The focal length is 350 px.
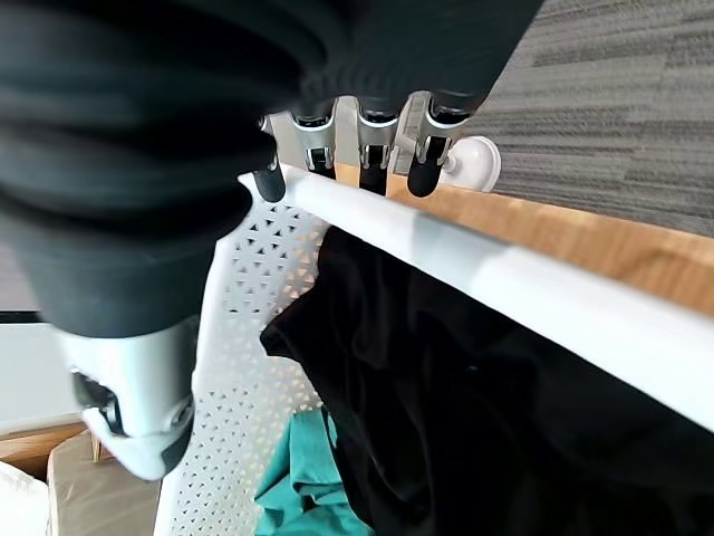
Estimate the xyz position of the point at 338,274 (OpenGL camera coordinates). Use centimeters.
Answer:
(-0.1, 0.7, -23.3)

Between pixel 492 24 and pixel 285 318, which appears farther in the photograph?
pixel 285 318

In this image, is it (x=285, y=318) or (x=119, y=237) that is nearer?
(x=119, y=237)

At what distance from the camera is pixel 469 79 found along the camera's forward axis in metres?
0.08

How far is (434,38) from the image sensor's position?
0.216 feet

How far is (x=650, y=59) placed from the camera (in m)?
0.52

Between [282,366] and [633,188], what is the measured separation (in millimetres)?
623

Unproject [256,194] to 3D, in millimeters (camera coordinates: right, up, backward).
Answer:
(-45, 48, -188)

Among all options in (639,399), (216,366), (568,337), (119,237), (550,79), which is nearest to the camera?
(119,237)

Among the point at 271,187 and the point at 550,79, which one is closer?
the point at 271,187

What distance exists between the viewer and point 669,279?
0.351 ft

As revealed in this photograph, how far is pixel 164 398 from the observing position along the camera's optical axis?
0.07m

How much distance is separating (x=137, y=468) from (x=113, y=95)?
70mm

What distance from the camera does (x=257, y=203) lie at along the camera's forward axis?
0.632 ft

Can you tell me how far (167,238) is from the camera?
50 millimetres

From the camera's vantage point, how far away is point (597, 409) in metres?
0.16

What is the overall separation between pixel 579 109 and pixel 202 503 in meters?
0.76

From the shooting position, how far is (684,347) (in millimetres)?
68

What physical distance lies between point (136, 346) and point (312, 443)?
24.7 cm

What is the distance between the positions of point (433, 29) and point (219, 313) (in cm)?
18.4

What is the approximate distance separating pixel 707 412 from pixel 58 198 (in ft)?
0.36

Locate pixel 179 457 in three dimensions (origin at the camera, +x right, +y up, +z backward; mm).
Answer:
(-36, -38, -79)

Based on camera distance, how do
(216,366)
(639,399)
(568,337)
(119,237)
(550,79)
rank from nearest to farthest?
(119,237) → (568,337) → (639,399) → (216,366) → (550,79)
